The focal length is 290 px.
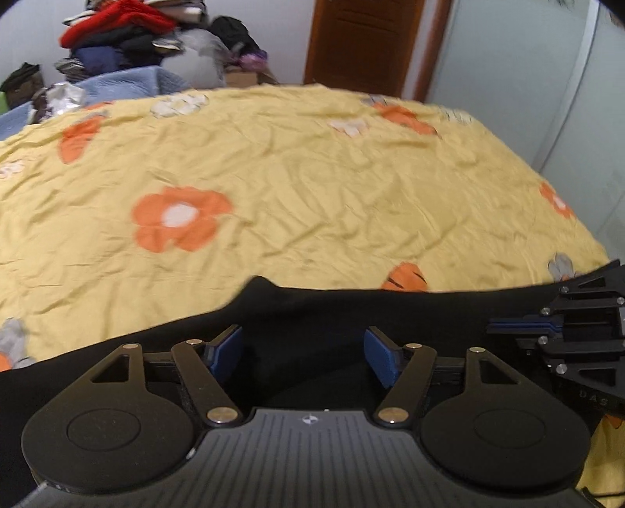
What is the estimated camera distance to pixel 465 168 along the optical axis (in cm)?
38.0

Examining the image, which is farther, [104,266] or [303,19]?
[303,19]

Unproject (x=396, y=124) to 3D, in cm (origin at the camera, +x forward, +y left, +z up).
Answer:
(44.5, -14.9, 23.6)

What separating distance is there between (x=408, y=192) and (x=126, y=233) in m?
0.295

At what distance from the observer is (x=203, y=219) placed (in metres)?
0.246

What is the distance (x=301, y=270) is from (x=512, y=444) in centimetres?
19.2

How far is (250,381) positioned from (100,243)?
0.188 meters

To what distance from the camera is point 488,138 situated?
50.0cm

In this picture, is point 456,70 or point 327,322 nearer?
point 327,322

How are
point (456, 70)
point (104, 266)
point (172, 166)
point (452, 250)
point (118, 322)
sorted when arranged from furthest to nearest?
point (456, 70) → point (172, 166) → point (452, 250) → point (104, 266) → point (118, 322)

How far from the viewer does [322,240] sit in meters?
0.247

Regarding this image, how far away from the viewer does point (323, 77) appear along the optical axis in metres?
2.060

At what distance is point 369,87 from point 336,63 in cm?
38.1

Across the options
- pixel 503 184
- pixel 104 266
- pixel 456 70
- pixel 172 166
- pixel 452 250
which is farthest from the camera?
pixel 456 70

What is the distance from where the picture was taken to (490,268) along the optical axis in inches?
9.76

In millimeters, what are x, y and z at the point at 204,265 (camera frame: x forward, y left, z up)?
(215, 82, -3)

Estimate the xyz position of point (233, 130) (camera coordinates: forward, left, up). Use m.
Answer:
(0.366, 0.105, 0.182)

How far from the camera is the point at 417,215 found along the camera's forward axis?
28.6 cm

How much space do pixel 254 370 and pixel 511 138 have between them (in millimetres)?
1084

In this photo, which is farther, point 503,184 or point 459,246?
point 503,184

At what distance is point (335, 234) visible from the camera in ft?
0.834

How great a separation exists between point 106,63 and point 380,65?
6.861ft

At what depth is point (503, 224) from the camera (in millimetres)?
302
